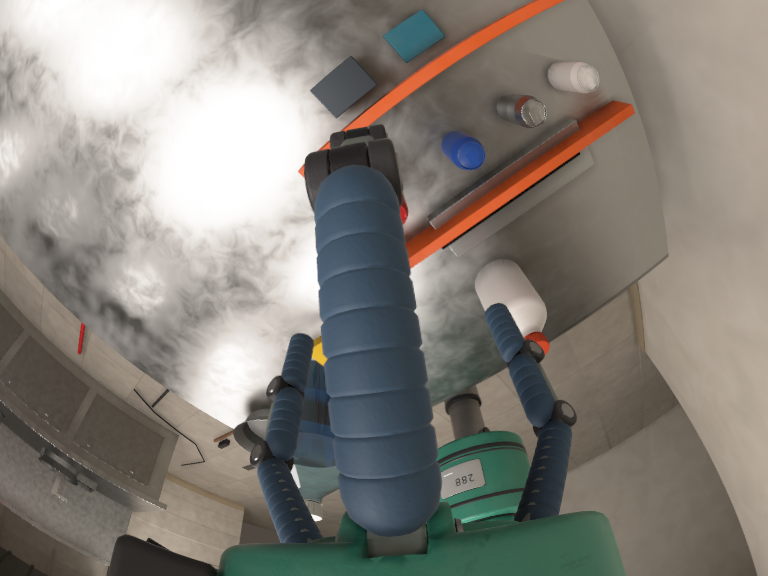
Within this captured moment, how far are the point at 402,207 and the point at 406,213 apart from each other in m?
0.01

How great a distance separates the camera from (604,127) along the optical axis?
419 millimetres

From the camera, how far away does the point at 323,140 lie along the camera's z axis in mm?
490

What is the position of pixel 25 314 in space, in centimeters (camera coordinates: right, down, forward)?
(-354.4, 26.2, 169.9)

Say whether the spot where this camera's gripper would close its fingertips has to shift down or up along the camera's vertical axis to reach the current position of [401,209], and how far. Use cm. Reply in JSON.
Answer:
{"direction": "up", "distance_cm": 11.3}

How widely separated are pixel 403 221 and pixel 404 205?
25 mm

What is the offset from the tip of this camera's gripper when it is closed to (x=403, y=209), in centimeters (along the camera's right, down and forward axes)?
(2.6, -11.3, 29.4)

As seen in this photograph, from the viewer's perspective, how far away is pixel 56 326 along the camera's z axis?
1793mm

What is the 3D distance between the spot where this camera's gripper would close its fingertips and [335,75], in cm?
37.1

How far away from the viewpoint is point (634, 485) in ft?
9.96

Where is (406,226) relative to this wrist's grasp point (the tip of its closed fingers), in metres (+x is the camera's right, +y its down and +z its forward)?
(0.039, -0.111, 0.415)

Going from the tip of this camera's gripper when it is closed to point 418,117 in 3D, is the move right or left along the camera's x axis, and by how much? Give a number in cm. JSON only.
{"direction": "right", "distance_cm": 5.4}

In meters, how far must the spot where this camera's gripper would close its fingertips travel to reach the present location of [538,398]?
0.10

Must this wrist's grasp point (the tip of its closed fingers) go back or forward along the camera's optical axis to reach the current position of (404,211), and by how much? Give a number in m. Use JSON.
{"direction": "forward", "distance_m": 0.296}

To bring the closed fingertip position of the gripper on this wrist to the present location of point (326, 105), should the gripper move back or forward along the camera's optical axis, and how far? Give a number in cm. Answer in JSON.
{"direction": "forward", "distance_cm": 23.3}

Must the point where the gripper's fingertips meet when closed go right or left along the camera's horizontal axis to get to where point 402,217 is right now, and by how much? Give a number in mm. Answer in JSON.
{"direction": "right", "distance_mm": 25}

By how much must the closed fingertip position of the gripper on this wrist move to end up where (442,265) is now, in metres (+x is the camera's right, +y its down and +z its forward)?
(0.116, -0.041, 0.469)

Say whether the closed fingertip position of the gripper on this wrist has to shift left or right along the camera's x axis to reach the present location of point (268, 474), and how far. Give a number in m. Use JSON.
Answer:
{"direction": "left", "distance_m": 0.054}

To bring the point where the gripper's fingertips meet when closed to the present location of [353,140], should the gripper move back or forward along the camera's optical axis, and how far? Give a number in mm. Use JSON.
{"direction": "back", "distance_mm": 91}
